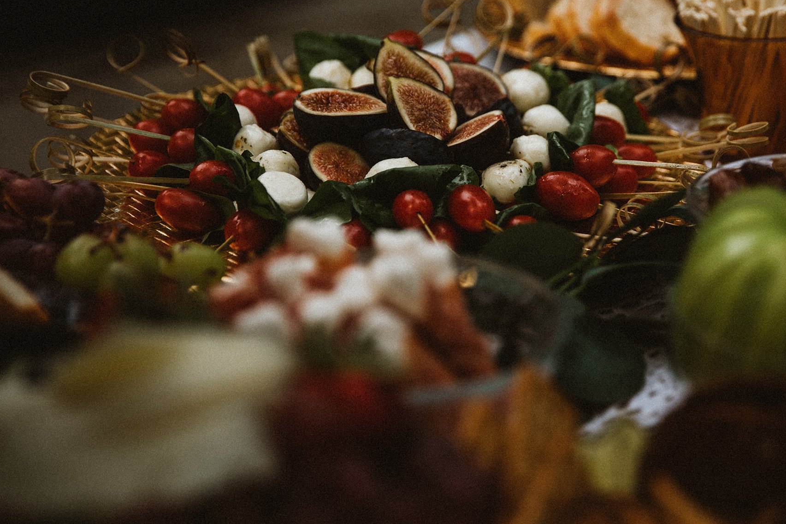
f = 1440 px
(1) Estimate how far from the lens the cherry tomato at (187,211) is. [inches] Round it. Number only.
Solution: 26
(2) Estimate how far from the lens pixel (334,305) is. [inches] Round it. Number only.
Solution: 18
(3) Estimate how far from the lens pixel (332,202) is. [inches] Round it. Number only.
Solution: 26
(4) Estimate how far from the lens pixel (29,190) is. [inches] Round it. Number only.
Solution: 23
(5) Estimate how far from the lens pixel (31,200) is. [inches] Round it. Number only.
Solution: 23
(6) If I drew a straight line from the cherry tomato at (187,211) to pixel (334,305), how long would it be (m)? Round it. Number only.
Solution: 0.22
